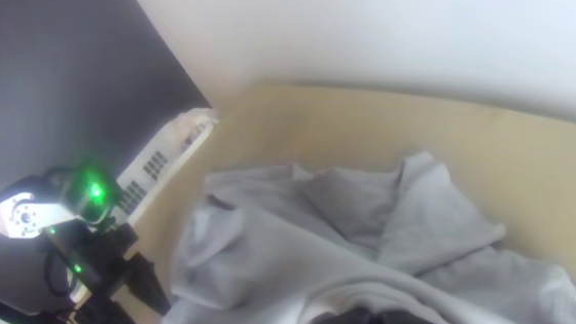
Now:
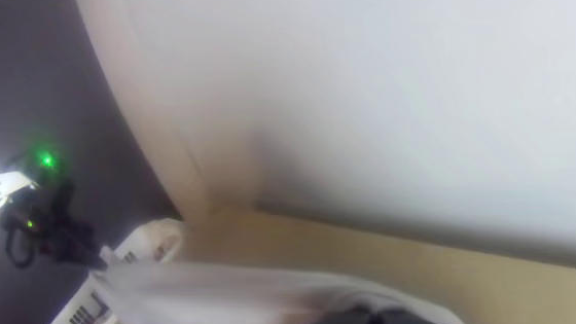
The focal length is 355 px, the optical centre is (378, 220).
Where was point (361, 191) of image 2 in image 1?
[418, 57]
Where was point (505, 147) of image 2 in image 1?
out of view
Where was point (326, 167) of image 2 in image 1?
[376, 30]
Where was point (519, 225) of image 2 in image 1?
out of view
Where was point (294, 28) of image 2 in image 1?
out of view
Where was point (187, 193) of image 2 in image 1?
[221, 87]
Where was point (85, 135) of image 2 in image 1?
[109, 44]
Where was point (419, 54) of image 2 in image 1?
out of view
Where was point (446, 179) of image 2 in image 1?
[524, 38]
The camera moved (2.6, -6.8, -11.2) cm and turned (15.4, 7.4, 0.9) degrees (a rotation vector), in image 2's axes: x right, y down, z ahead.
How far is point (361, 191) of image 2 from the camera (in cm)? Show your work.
Match in image 1: (418, 57)
Lens distortion: too large to triangulate
Depth by eye ≈ 77.9 cm
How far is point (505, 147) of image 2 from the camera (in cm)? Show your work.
Match in image 1: out of view, so can't triangulate
Depth by eye ≈ 53.0 cm
